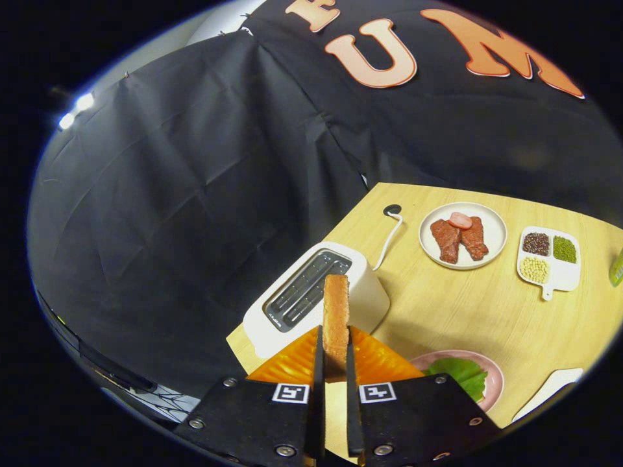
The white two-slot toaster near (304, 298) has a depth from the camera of 0.282 m.
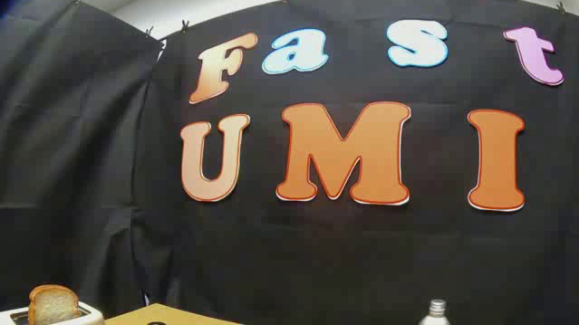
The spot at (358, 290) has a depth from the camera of 0.695 m.
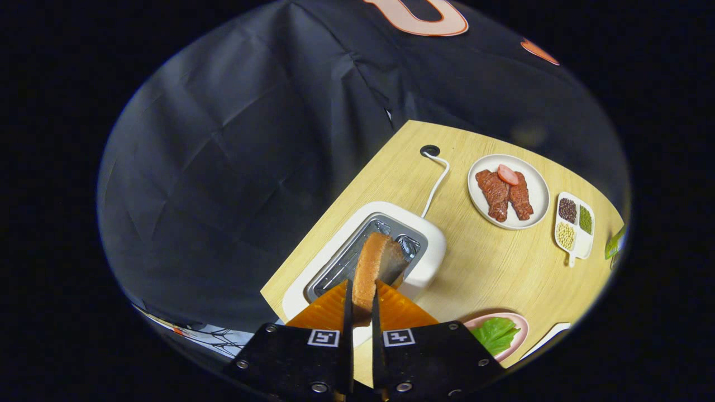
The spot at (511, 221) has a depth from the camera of 0.274 m.
